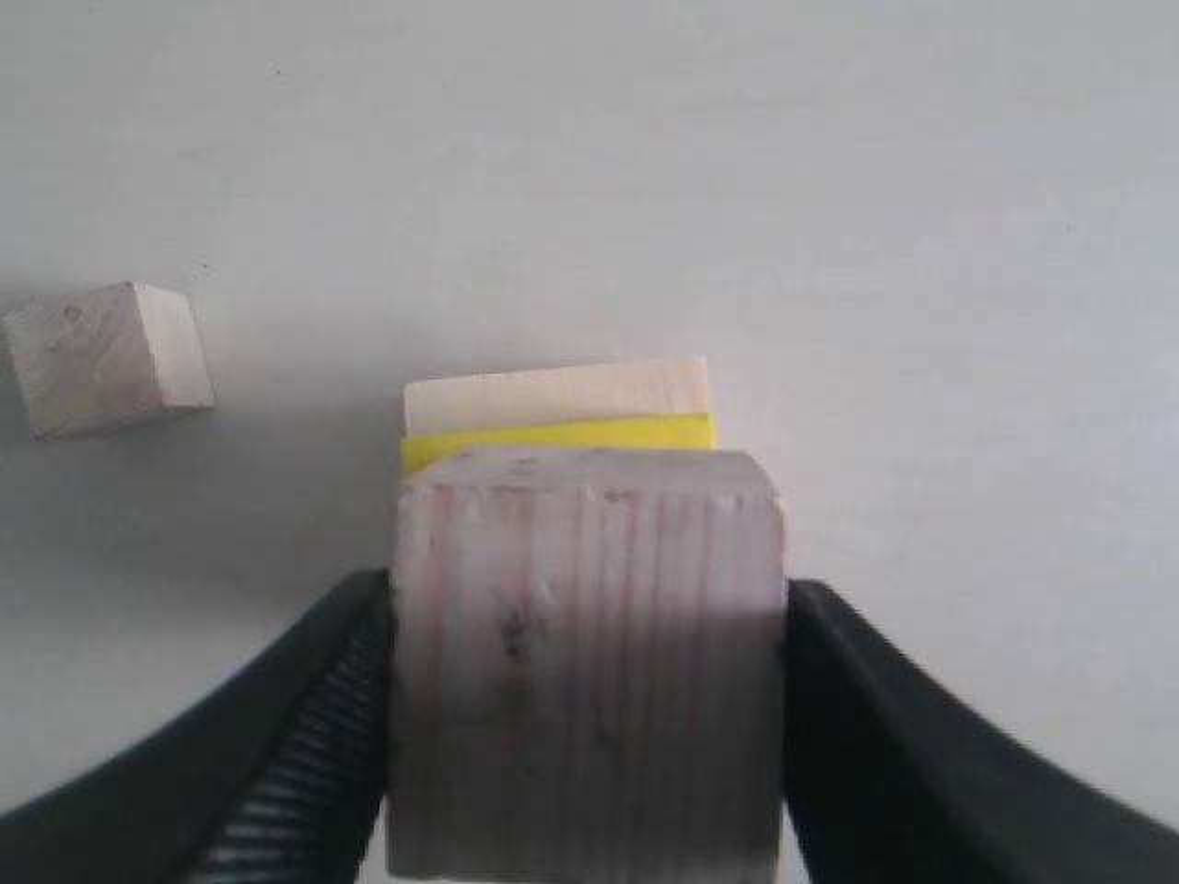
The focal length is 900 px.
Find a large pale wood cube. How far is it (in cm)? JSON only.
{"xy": [592, 593], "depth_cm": 10.3}
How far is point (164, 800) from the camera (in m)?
0.068
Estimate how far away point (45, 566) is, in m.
0.298
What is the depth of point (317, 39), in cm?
30.5
